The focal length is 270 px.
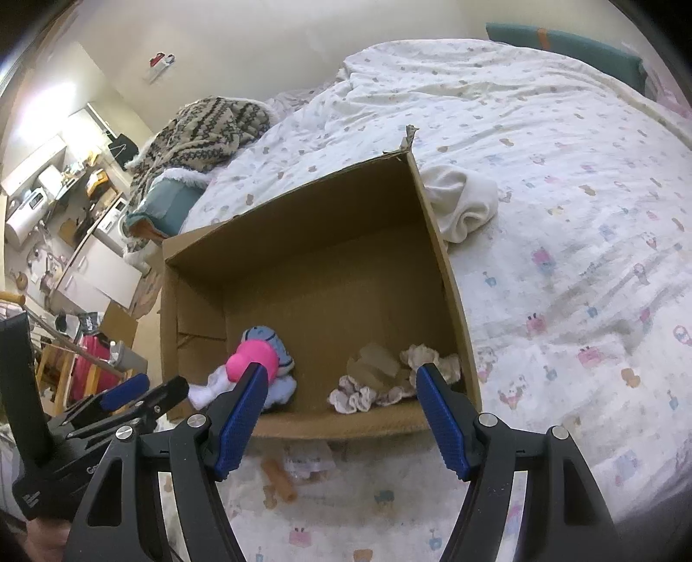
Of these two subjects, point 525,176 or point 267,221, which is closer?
point 267,221

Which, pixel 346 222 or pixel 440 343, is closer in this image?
pixel 440 343

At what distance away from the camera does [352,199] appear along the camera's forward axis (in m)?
0.21

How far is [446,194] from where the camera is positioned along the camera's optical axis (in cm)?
25.5

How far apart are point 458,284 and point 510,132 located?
13.27 inches

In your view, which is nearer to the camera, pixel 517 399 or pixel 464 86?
pixel 517 399

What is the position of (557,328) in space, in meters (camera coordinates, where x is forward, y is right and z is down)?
(0.187, 0.198, 0.026)

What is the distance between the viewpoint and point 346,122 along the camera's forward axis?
671 mm

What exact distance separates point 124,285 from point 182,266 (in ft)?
8.68

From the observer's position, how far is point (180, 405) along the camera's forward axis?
0.23 metres

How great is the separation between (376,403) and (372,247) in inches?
6.07

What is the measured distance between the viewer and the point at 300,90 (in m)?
1.16

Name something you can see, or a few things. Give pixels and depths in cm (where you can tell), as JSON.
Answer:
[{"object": "white patterned quilt", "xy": [562, 216], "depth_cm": 21.7}, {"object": "light blue plush toy", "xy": [277, 342]}, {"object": "knitted patterned blanket", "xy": [203, 130], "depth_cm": 66.1}, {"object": "pink rubber duck", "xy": [255, 359]}, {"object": "open cardboard box", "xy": [450, 277], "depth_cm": 14.2}, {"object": "crumpled beige cloth", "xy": [389, 381], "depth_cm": 21.3}]

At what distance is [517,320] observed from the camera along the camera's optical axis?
0.691 ft

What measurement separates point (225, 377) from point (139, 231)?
0.47m

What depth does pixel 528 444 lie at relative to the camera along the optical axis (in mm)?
62

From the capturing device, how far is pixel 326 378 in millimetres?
256

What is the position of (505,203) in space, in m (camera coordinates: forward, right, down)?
(0.266, 0.197, -0.117)
